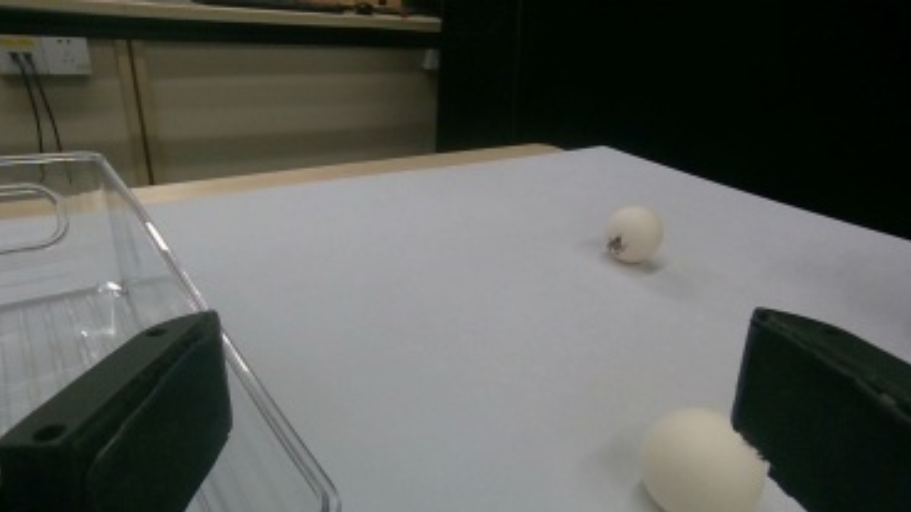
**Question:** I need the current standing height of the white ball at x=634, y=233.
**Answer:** ~0.037 m

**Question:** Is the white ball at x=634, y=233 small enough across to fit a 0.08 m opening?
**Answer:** Yep

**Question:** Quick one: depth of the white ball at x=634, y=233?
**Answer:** ~0.366 m

